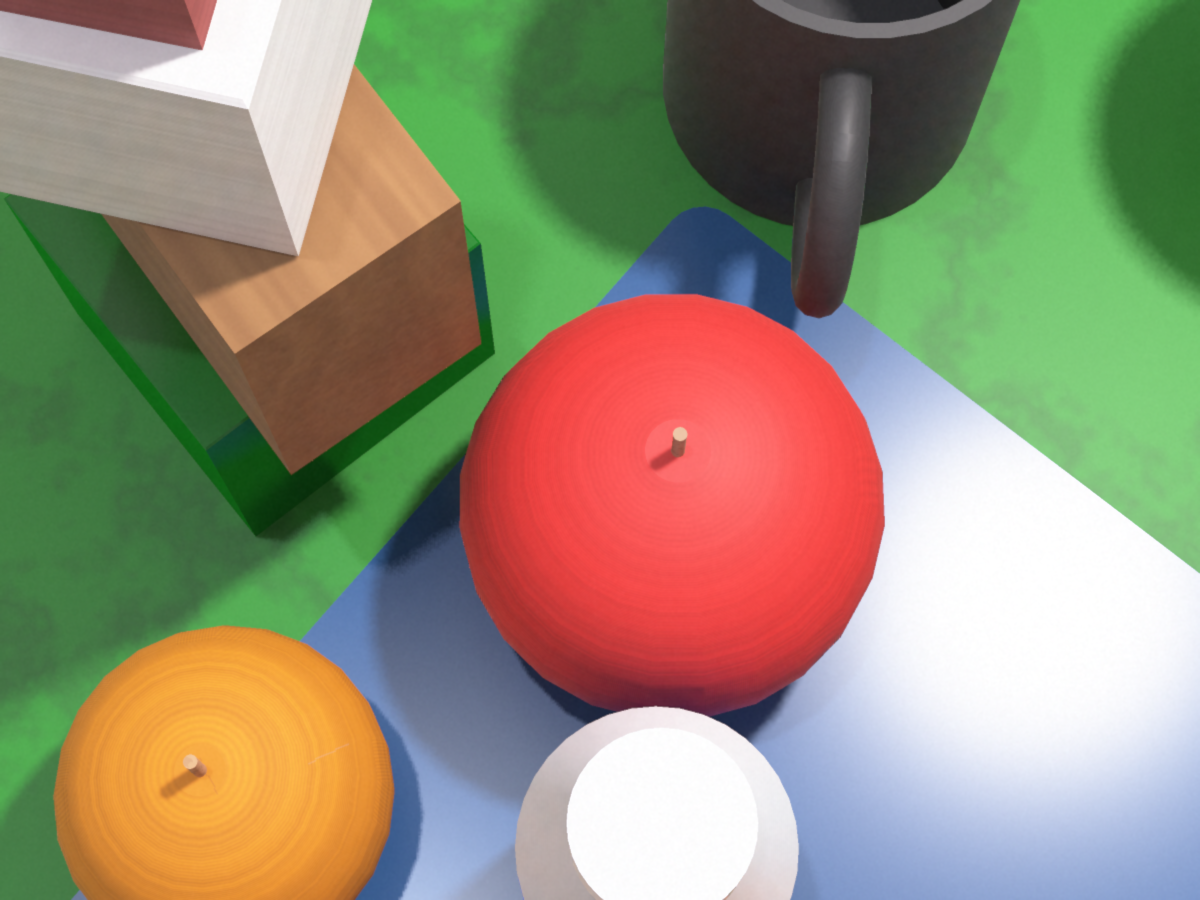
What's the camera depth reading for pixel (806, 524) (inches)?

approx. 16.0 in

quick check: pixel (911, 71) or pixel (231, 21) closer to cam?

pixel (231, 21)

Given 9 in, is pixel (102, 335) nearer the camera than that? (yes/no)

no

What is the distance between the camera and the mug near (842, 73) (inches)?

approx. 16.6 in

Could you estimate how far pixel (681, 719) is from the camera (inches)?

approx. 15.2 in

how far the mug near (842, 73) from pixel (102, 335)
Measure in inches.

approx. 6.2 in

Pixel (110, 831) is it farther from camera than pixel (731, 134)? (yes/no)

no

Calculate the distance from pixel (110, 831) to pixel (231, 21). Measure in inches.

approx. 6.6 in

